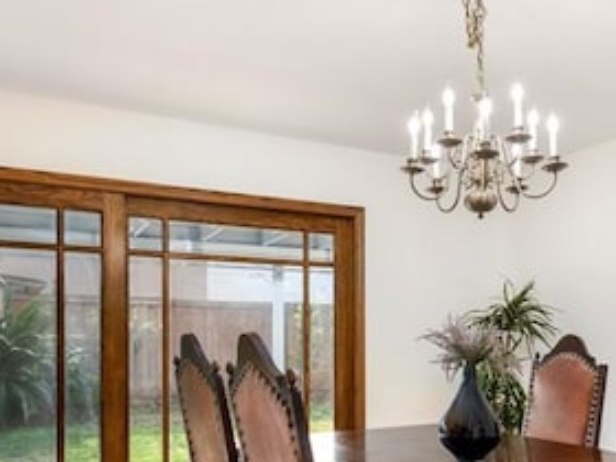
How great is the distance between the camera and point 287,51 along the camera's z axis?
2.99 m

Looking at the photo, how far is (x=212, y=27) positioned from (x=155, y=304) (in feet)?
5.30

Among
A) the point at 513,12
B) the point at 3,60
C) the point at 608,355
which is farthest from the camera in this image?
the point at 608,355

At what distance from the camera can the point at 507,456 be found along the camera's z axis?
215cm

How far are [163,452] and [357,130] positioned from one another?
6.98 ft

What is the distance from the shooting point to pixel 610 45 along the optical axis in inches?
109

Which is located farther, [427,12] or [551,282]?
[551,282]

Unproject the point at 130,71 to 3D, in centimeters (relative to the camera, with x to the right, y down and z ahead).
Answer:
(-78, -70, 328)

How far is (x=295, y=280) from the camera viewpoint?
414 centimetres

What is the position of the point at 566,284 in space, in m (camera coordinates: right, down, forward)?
(1.71, 0.36, 4.25)

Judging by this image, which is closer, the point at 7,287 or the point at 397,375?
the point at 7,287

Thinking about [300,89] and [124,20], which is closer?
[124,20]

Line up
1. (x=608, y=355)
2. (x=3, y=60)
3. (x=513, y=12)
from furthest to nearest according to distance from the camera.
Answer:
(x=608, y=355) → (x=3, y=60) → (x=513, y=12)

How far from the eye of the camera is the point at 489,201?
219 cm

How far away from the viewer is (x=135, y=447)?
3.62 metres

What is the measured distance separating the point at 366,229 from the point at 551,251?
127 cm

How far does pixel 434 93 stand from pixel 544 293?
5.87ft

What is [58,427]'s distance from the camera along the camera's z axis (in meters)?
3.48

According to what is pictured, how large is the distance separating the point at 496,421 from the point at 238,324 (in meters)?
2.26

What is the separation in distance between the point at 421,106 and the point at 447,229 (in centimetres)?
127

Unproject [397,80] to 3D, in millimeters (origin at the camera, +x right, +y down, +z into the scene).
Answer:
(434, -695, 3236)

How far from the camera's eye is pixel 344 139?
13.8ft

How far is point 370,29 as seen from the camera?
2739mm
